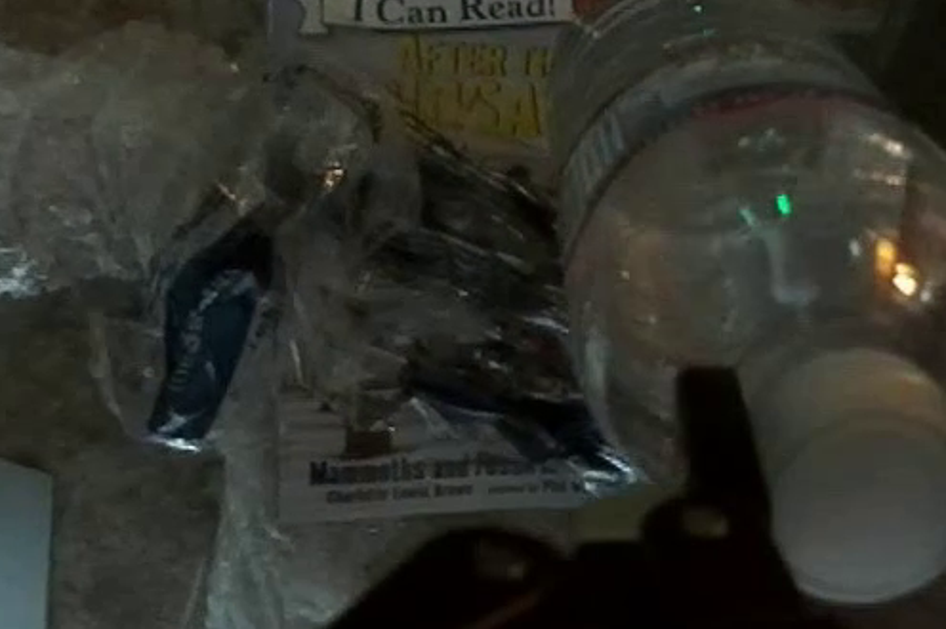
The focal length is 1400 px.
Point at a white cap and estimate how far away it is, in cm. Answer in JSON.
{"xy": [857, 426], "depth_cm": 15.4}
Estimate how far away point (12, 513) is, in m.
0.555
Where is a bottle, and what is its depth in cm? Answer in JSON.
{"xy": [781, 239], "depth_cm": 18.1}
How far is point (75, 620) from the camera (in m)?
0.579
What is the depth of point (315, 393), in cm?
53.8
